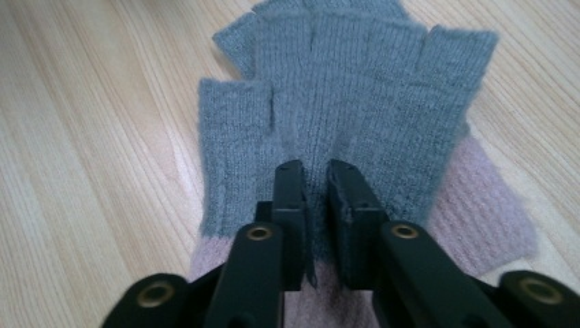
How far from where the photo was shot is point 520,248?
111 millimetres

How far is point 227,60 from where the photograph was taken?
15.4 cm

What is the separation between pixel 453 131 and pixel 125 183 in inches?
5.66

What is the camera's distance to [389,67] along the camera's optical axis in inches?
4.17

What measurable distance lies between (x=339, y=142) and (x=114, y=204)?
0.370 ft

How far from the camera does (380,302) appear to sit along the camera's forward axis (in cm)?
7.0

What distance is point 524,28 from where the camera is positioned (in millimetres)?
145

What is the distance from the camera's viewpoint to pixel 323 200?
10.3 cm

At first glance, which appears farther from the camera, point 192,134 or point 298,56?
point 192,134

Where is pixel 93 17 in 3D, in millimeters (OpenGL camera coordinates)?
(-110, 82, -165)

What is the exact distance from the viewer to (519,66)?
0.465 feet

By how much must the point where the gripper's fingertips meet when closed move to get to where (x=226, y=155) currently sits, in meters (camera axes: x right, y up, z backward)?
(-0.033, 0.010, 0.000)

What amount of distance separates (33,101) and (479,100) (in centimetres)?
22.8

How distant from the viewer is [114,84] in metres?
0.156

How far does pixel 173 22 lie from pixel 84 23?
0.170 ft

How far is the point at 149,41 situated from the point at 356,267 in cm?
15.5

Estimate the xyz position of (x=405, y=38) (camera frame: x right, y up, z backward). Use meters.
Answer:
(0.042, 0.045, -0.107)

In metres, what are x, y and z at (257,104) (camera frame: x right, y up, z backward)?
(-0.012, 0.022, -0.112)

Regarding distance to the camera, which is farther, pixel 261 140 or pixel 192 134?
pixel 192 134

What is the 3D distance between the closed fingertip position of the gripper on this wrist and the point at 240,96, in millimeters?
42

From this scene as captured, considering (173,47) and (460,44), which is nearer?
(460,44)

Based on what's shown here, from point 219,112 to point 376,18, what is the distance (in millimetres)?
70

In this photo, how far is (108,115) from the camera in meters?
0.153

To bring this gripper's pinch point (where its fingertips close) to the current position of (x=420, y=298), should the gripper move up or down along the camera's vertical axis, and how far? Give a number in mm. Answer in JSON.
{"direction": "down", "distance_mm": 16}

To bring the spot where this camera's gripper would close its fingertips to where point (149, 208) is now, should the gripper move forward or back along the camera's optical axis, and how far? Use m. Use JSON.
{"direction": "forward", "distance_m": 0.029}
